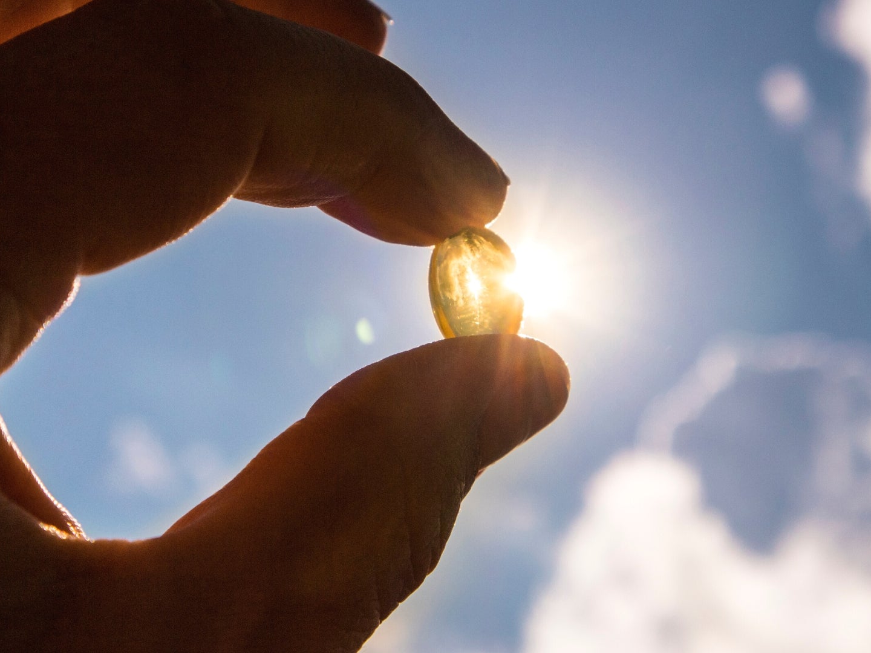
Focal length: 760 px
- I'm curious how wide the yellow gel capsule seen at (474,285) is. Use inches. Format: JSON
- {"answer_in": 0.4}
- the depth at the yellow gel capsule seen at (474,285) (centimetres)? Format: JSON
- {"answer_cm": 9.3}
